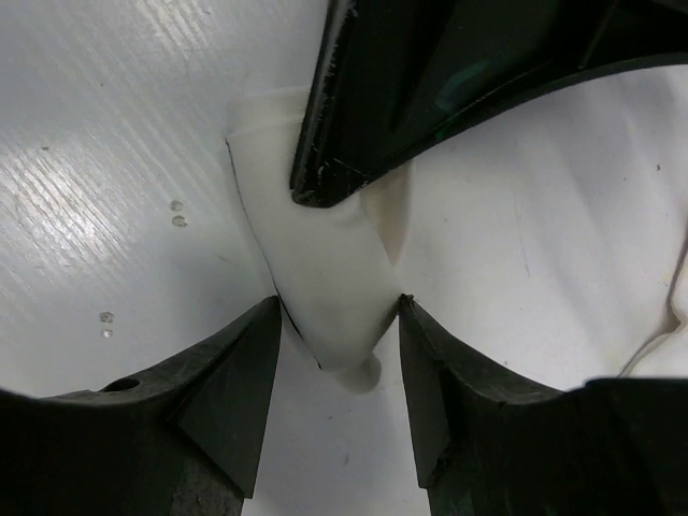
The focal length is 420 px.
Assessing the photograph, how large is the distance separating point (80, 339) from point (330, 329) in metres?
0.081

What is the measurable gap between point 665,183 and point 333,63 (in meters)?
0.196

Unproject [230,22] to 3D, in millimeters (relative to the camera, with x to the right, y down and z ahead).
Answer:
(-41, -78, 141)

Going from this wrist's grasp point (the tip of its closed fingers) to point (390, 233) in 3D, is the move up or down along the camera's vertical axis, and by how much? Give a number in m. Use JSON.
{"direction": "up", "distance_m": 0.027}

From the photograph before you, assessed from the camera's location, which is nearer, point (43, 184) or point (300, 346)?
point (43, 184)

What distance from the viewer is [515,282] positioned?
18.8 cm

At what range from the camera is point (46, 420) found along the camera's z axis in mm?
42

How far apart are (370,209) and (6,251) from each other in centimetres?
11.8

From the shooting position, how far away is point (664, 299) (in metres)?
0.219

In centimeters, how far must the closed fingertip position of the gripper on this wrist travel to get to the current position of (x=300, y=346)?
2.4

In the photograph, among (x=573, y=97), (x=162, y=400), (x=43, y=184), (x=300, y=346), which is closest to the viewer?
(x=162, y=400)

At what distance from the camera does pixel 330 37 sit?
0.330 ft

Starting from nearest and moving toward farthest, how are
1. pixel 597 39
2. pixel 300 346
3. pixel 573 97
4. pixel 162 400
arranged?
1. pixel 162 400
2. pixel 597 39
3. pixel 300 346
4. pixel 573 97

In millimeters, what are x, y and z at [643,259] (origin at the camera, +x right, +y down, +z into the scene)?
(147, 2, 211)

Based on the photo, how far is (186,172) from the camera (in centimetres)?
14.1

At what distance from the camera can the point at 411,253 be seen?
0.557 ft

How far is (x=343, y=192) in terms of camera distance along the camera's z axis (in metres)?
0.132

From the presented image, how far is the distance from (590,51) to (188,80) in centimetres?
11.9

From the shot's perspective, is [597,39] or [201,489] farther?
[597,39]

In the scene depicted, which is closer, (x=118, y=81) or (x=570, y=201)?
(x=118, y=81)

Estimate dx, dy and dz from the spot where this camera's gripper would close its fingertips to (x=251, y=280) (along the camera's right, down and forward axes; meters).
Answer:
(-0.031, -0.010, 0.002)

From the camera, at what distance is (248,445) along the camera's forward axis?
106 mm

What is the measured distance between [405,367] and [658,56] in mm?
106

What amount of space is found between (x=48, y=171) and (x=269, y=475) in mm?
130

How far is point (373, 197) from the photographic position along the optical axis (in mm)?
163

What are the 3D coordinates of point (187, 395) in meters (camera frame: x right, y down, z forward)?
(-0.028, 0.023, 0.070)

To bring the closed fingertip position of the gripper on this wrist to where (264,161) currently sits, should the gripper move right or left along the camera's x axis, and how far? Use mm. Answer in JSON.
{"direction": "left", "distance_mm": 22}
